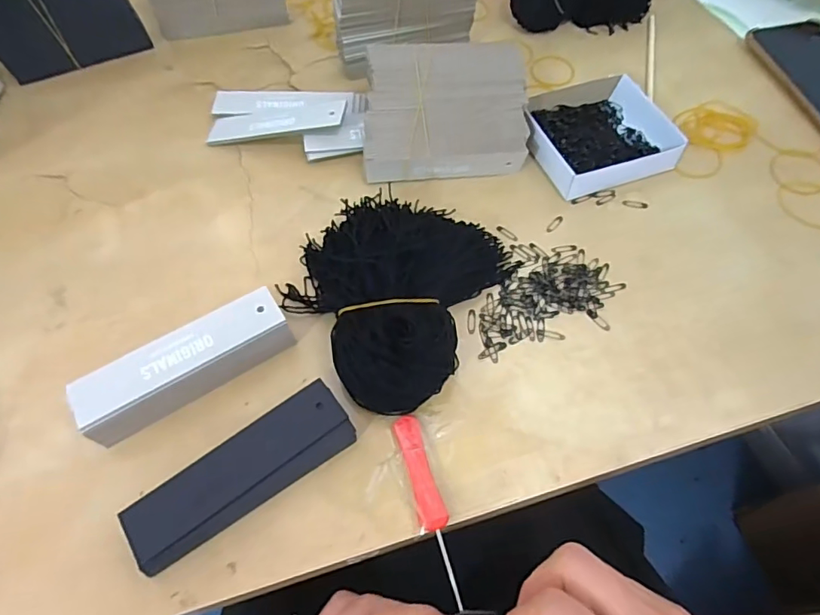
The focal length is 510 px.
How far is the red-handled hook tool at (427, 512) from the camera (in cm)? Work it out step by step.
Edge pixels: (404, 416), (462, 610)
Physical size across the view ≈ 11.3 cm
Apparent size = √((462 - 404)² + (610 - 416)²) = 202 px
Depth = focal length · physical size / apparent size = 510 · 11.3 / 202 = 28.5 cm
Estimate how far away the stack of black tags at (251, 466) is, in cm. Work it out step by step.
Edge pixels: (130, 548), (341, 406)
Physical size across the view ≈ 14.4 cm
Apparent size = √((341 - 130)² + (548 - 406)²) = 254 px
Depth = focal length · physical size / apparent size = 510 · 14.4 / 254 = 28.9 cm
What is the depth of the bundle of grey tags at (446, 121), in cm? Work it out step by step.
Edge pixels: (364, 128), (529, 128)
Physical size across the view ≈ 13.7 cm
Apparent size = 529 - 364 = 165 px
Depth = focal length · physical size / apparent size = 510 · 13.7 / 165 = 42.3 cm
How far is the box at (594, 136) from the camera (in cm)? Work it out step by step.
Edge pixels: (532, 156), (665, 114)
Physical size across the view ≈ 11.9 cm
Apparent size = √((665 - 532)² + (156 - 114)²) = 139 px
Depth = focal length · physical size / apparent size = 510 · 11.9 / 139 = 43.7 cm
